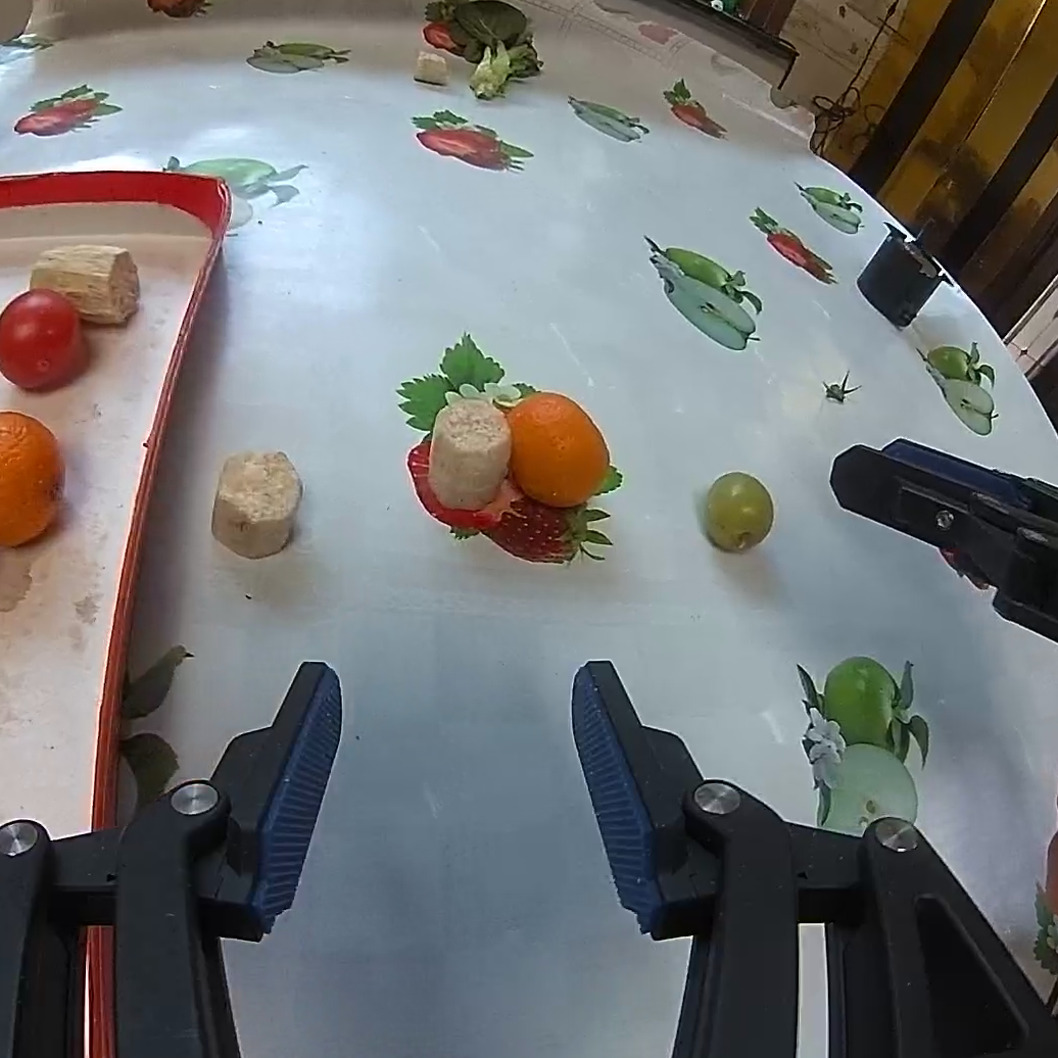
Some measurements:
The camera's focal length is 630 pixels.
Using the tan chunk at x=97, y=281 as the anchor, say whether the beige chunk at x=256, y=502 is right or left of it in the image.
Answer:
right
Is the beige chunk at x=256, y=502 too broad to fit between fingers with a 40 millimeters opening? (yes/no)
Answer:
no
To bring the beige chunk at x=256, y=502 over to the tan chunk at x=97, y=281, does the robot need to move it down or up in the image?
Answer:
up
